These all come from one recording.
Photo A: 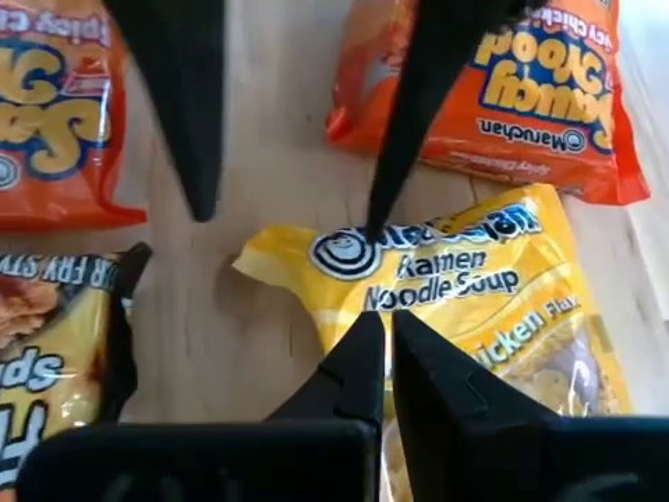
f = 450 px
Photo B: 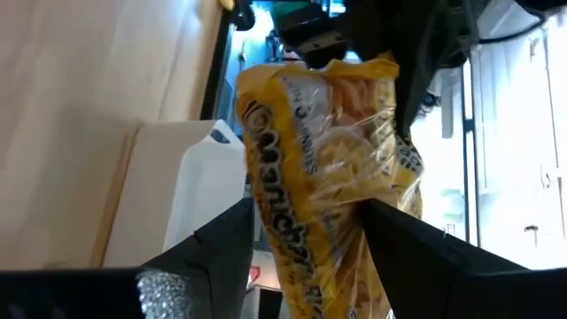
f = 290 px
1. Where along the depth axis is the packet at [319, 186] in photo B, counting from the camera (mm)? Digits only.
96
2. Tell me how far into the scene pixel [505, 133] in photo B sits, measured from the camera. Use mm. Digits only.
2916
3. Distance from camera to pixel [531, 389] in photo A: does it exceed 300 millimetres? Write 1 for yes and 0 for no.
0
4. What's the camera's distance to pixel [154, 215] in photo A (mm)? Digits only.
181
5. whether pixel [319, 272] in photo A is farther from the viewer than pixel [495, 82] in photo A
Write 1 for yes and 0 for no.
0
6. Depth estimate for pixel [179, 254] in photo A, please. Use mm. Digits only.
178
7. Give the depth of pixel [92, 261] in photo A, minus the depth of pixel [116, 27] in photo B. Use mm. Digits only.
-101
